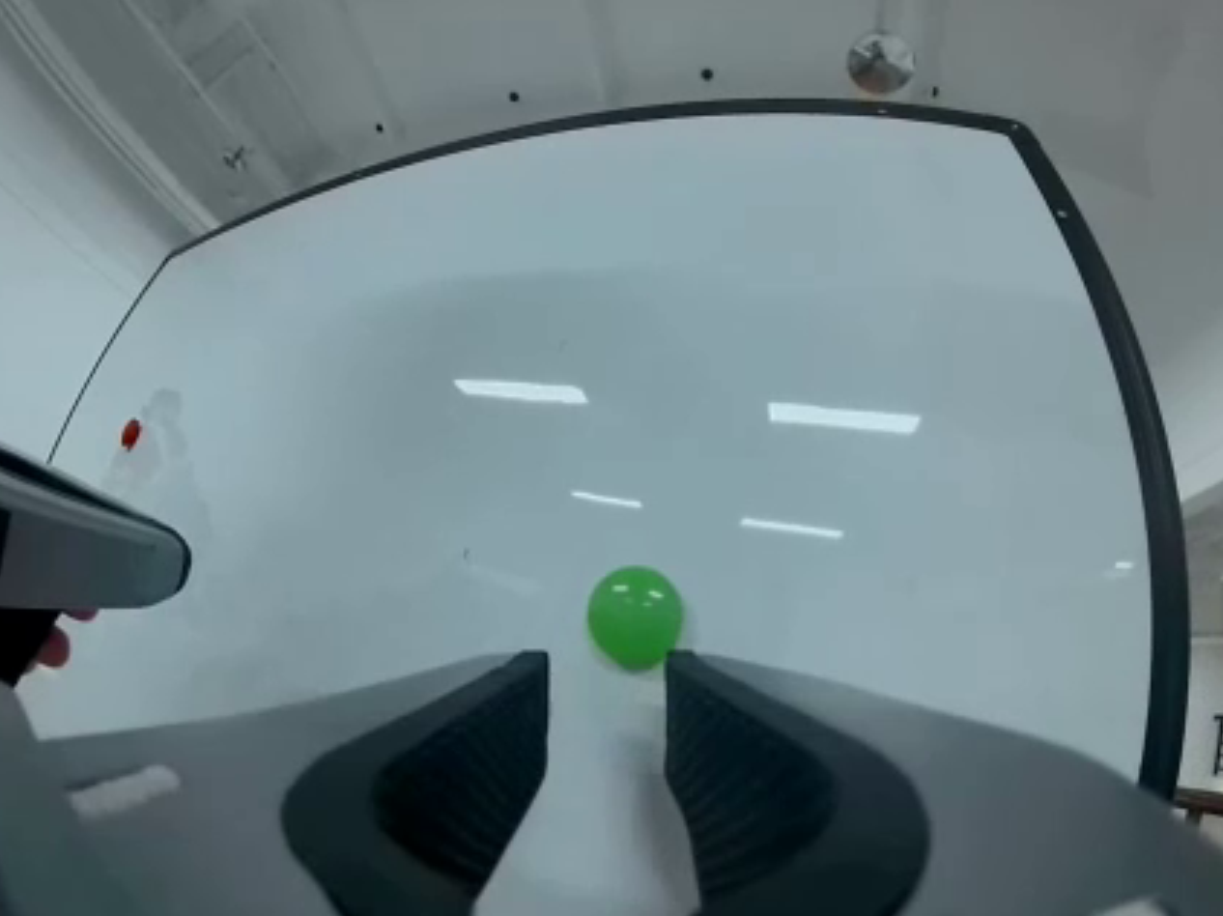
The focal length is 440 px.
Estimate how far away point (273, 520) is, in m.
0.192
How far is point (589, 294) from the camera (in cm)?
20.1
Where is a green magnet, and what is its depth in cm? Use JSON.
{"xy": [633, 618], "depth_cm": 12.8}
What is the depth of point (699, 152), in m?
0.236
